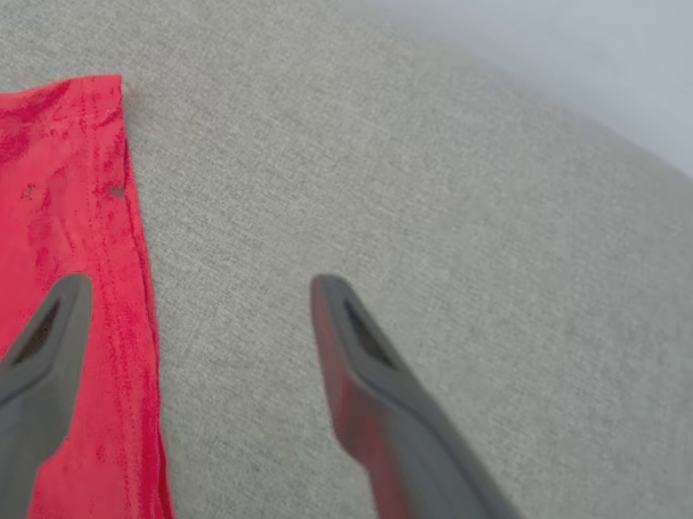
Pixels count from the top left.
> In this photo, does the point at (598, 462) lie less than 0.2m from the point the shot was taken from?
No
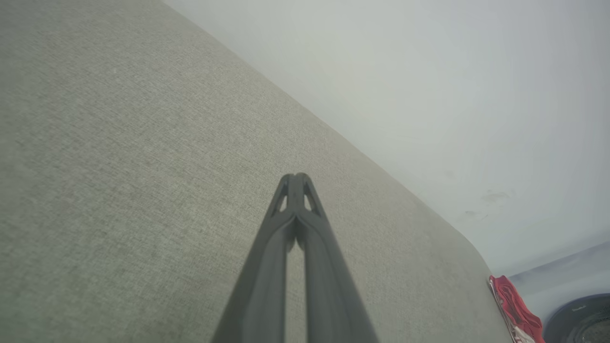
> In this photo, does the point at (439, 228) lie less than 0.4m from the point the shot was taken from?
No
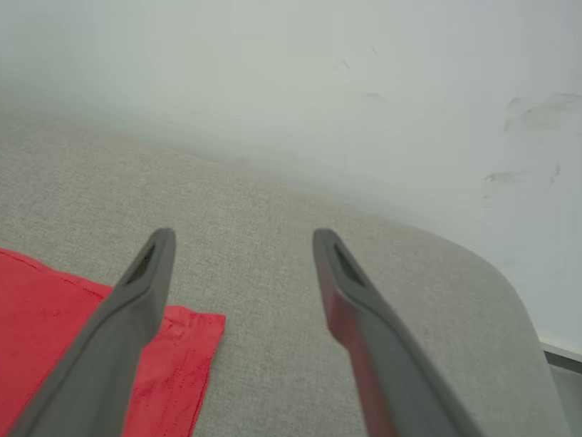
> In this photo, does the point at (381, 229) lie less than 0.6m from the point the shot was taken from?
Yes
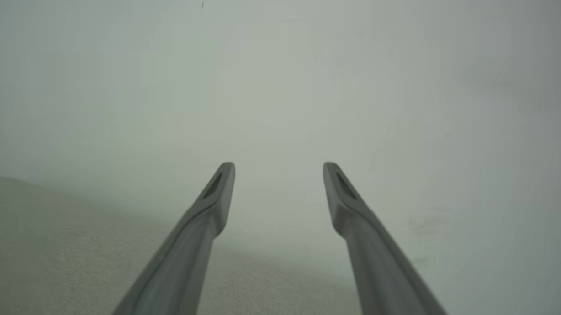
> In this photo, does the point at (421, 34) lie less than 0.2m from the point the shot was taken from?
No
